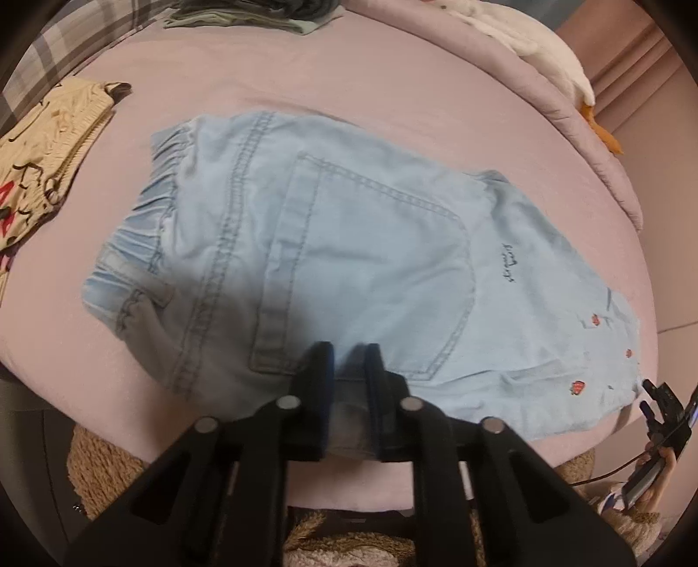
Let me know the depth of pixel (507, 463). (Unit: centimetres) 4.9
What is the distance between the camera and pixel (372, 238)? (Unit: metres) 0.134
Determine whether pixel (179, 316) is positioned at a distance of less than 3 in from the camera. No.
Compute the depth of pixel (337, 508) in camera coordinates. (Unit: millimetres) 107
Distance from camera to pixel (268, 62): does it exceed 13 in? No.
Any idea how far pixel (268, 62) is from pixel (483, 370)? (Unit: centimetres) 31.8
